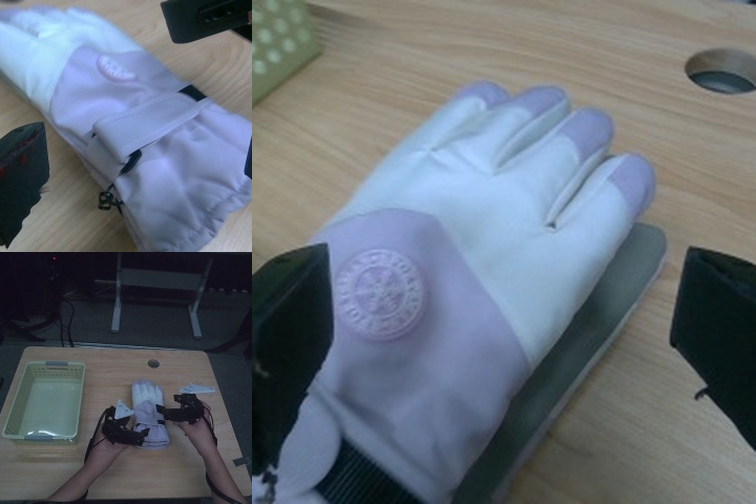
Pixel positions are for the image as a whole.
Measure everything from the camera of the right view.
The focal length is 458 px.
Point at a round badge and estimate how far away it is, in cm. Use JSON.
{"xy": [376, 292], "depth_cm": 14.1}
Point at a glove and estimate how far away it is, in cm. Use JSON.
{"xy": [475, 242], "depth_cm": 15.5}
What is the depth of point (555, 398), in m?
0.18
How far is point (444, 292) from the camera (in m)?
0.15
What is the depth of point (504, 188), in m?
0.17
